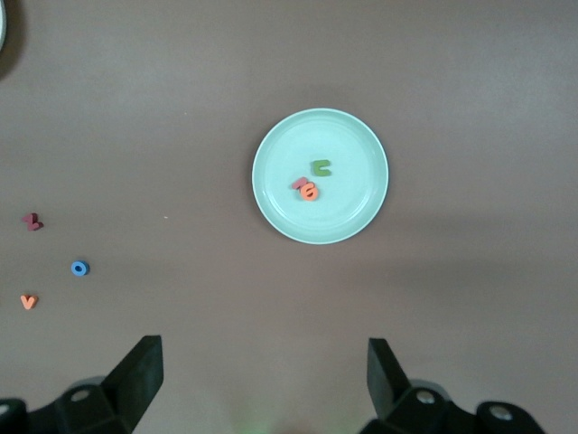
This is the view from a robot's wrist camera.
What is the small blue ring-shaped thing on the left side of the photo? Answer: It looks like a small toy letter O or number zero.
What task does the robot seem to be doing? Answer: It seems to be gathering small colourful letter-shaped pieces onto a plate.
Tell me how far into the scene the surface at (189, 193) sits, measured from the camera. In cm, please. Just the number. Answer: 54.4
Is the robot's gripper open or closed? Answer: Wide open
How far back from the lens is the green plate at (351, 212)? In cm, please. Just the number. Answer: 53.8
